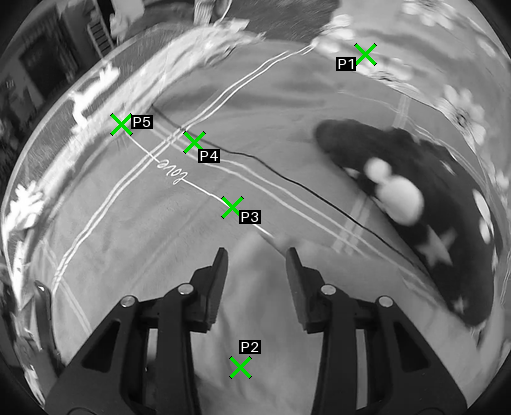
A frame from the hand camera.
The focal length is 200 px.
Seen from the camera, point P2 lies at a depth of 0.13 m.
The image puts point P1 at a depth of 0.44 m.
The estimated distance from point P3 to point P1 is 0.68 m.
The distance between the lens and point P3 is 0.22 m.
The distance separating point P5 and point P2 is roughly 0.43 m.
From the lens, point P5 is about 0.30 m away.
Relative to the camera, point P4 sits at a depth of 0.30 m.
